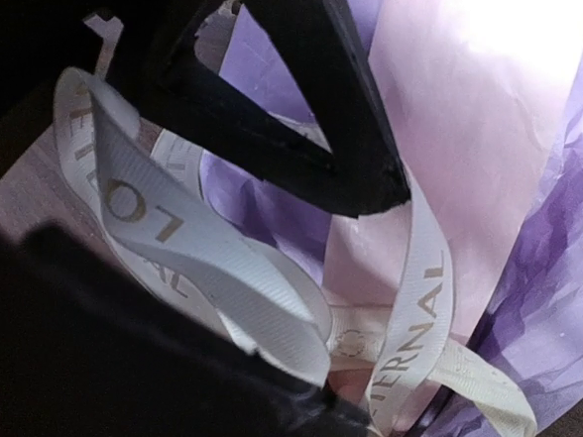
Tell me how far into the scene the surface at <380, 226> sits, measured from the camera. Answer in centimeters.
9 centimeters

What's the z-distance of the surface at <308, 144> from the camera in centimeters?
8 centimeters

I want to know how far the surface at <445, 103> is from the surface at <308, 144>. Answer in centimeters.
3 centimeters

I'd like the distance from the camera to the surface at <410, 405>. Answer in centimeters.
8 centimeters

What distance is there between the surface at <149, 116> and the surface at <410, 405> in centimeters?
11 centimeters

What is the distance between the camera and the surface at <445, 103> in centimeters?
7 centimeters

Give me the depth of the surface at <12, 162>. Answer in centimeters.
5 centimeters

